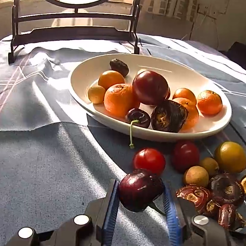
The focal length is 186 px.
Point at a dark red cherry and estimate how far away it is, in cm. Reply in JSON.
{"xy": [141, 189], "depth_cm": 10.8}
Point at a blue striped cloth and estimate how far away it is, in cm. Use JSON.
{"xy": [6, 153], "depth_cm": 16.6}
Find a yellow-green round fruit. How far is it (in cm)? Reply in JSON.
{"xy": [230, 157], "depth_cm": 18.9}
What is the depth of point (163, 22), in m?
1.072
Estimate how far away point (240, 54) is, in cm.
116.7
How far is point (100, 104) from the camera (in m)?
0.250
